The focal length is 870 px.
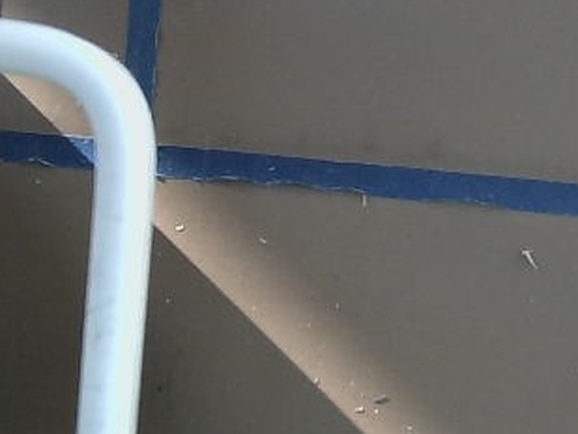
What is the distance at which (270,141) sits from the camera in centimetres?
26.4

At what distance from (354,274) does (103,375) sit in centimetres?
15.0

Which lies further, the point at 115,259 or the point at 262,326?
the point at 262,326

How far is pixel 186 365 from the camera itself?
27.2cm

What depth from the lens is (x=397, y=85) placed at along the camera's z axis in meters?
0.260

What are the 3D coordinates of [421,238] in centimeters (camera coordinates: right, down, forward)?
(4.0, 0.6, 26.4)

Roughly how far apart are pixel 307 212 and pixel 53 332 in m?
0.089

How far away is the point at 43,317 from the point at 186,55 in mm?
93

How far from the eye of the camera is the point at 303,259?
0.267 meters

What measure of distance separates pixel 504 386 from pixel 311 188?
8.4 centimetres

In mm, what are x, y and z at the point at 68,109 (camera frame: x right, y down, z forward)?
(-68, -33, 266)

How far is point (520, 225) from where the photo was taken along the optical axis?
263 mm

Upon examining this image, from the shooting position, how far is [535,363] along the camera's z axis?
0.874ft

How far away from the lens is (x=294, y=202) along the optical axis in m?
0.265

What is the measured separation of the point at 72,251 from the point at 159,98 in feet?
0.182

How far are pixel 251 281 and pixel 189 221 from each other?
0.087 ft

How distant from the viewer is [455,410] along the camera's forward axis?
0.269m

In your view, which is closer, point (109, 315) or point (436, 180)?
point (109, 315)

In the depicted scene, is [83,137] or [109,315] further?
[83,137]

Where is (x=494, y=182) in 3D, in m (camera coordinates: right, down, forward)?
(0.062, -0.010, 0.262)

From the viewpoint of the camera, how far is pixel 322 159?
26.3 cm
